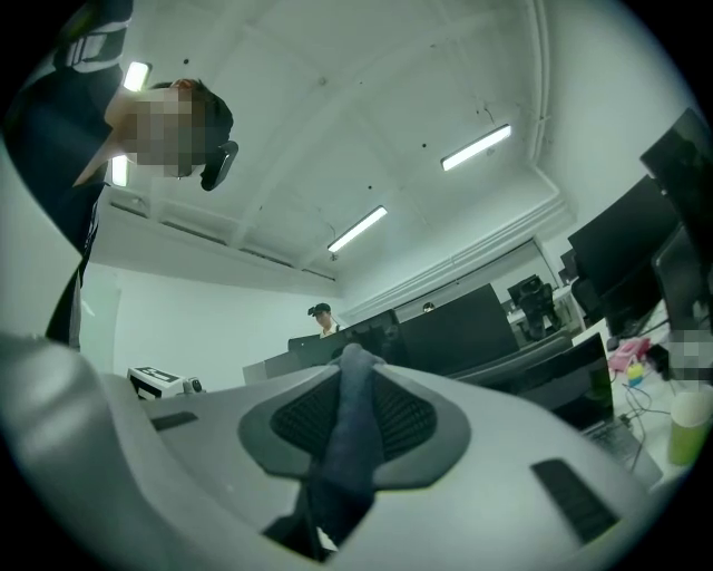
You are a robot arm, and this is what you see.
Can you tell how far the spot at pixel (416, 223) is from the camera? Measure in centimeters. 332.1 cm.
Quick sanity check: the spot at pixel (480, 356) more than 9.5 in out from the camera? Yes.
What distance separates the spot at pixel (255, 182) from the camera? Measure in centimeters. 195.2 cm.
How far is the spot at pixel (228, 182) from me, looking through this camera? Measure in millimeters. 1799 mm.
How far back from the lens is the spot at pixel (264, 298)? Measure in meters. 2.722 m.
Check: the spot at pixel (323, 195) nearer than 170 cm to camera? No.
